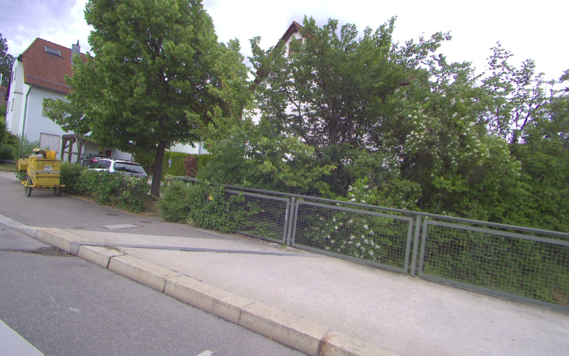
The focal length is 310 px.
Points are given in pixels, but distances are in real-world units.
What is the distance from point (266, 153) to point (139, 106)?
3.74 m

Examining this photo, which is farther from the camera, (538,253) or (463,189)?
(538,253)

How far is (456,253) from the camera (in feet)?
28.9

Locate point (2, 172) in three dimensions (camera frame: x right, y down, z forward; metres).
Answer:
(-16.19, -0.29, 17.81)

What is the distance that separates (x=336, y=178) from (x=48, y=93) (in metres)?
27.0

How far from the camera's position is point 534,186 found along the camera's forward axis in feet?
28.3

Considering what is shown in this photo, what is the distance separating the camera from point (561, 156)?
9.40 m

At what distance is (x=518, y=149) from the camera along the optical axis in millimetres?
9399

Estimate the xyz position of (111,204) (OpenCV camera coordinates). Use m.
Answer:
(-5.50, 0.82, 9.80)

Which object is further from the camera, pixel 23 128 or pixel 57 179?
pixel 23 128

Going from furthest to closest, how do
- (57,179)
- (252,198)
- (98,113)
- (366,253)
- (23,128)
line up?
(23,128) > (57,179) > (98,113) > (252,198) > (366,253)

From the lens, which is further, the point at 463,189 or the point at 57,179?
the point at 57,179

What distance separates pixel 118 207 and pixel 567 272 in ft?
47.5

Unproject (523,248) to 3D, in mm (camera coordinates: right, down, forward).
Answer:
(6799, 1931, 8668)

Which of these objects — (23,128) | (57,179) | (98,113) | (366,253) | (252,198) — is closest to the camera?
(366,253)

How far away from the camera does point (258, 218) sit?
7409 mm

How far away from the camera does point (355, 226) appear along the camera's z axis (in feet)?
20.8

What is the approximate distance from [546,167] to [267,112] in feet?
25.0

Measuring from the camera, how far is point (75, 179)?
1080 cm

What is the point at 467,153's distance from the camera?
24.9 ft

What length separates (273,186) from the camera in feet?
23.9

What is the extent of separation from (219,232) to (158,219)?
2.77 meters

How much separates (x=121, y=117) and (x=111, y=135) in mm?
921
